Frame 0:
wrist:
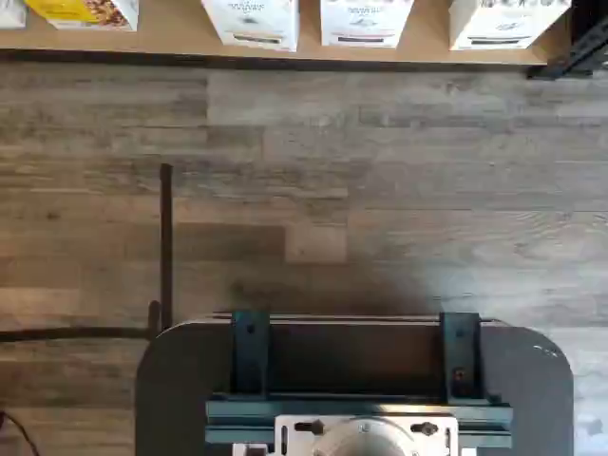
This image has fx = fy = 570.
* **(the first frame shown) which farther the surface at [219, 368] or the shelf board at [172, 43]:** shelf board at [172, 43]
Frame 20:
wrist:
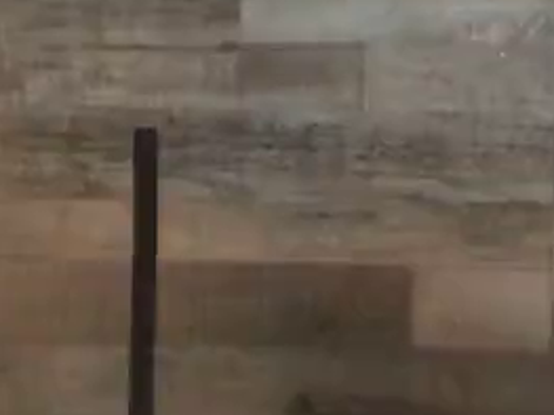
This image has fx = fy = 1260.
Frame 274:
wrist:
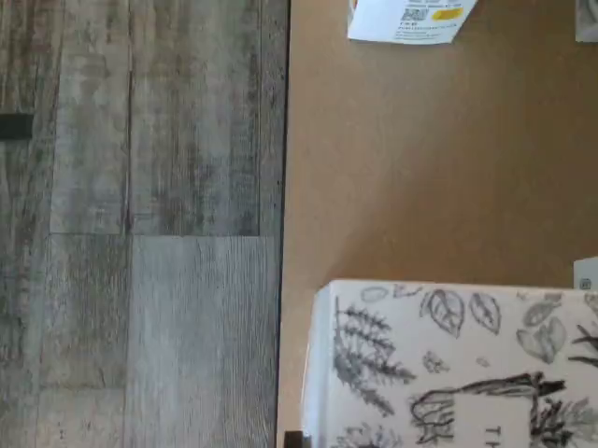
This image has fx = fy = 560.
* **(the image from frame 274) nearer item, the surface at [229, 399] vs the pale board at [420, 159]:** pale board at [420, 159]
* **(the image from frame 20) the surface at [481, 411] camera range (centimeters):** 94.4
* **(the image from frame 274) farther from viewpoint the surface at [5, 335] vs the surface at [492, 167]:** surface at [5, 335]
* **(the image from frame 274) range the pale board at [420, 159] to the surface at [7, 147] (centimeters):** 26.7
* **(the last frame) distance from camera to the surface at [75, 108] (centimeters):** 37.6
